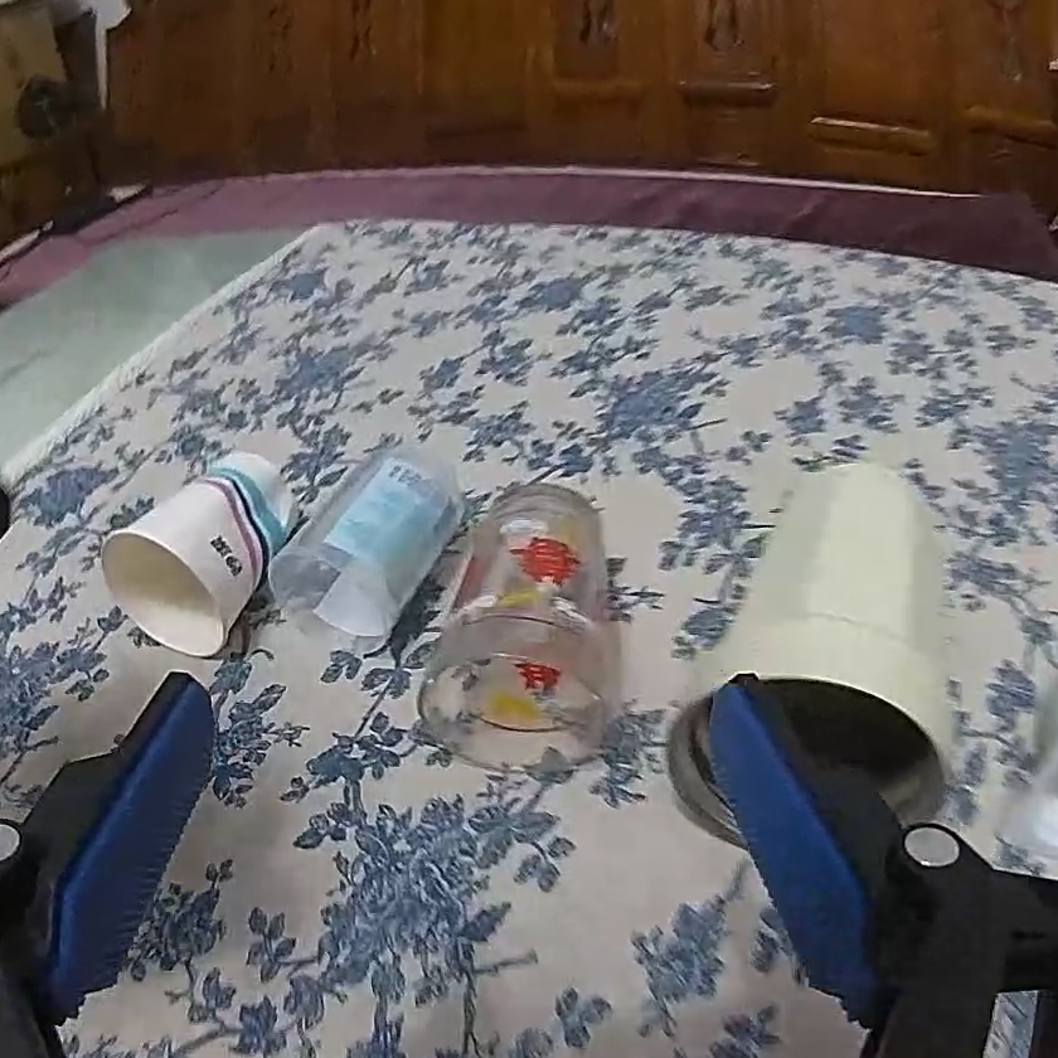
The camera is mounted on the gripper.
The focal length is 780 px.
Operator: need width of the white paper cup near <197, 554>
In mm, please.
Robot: Around 59 mm, I'd say.
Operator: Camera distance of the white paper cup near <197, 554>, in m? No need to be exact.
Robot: Looks like 0.31 m.
